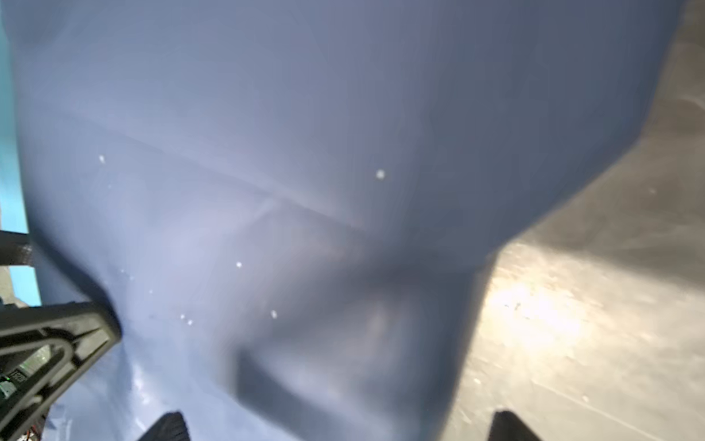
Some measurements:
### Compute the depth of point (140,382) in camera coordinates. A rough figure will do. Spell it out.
five inches

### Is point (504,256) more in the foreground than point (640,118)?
nope

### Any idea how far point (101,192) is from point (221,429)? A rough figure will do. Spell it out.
three inches

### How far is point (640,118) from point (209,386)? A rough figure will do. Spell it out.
six inches

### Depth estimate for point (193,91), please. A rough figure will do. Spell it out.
three inches

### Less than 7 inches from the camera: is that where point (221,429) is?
yep

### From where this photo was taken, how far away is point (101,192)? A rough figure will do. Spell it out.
four inches

